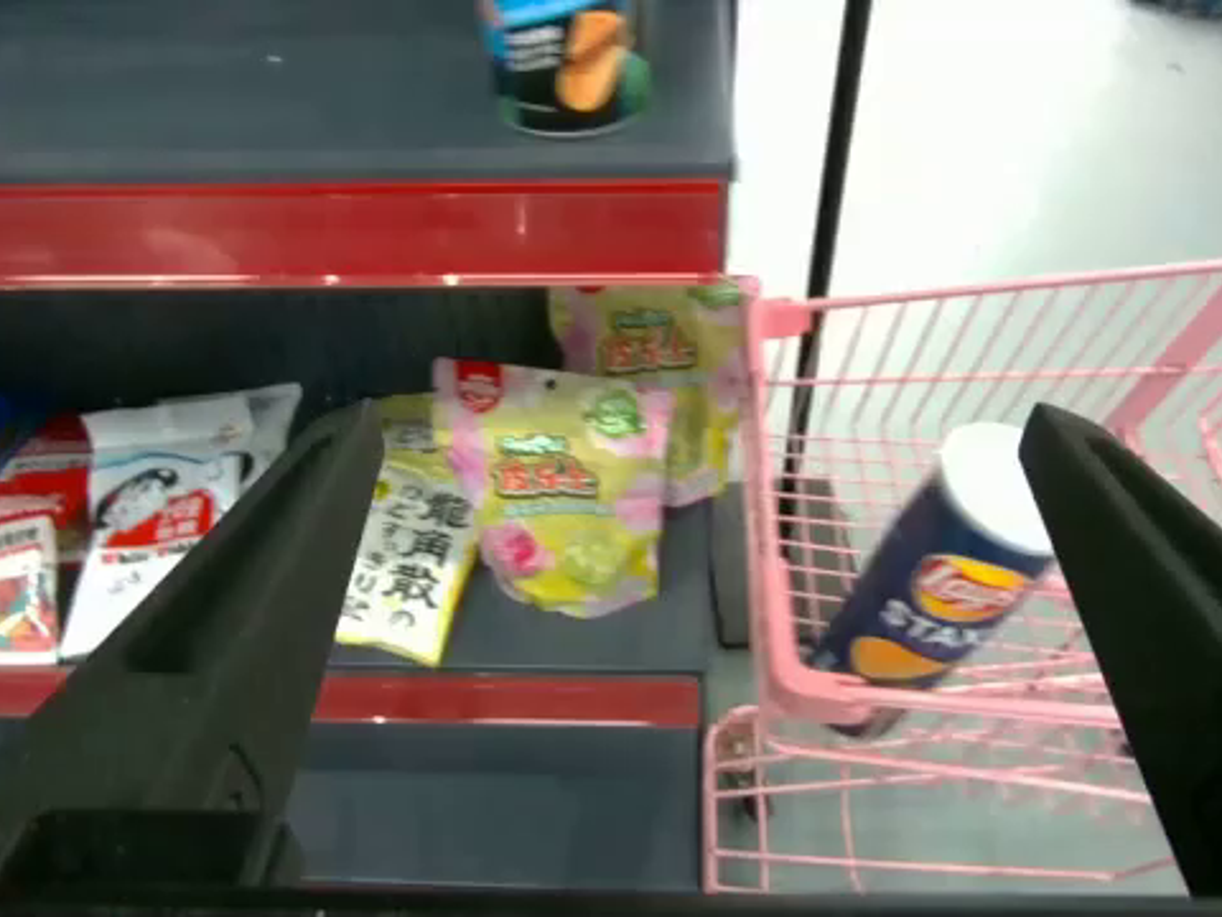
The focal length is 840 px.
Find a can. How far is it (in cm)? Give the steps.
Position in the image: (961, 559)
Edge pixels: (890, 530), (1009, 608)
Size in the image = √((1009 − 890)² + (608 − 530)²) = 142 px
Real size ≈ 6.2 cm
Depth = focal length × real size ÷ size in the image = 840 × 6.2 ÷ 142 = 36.7 cm
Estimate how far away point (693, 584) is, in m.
0.686
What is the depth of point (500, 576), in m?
0.668
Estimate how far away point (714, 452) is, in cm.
71.5
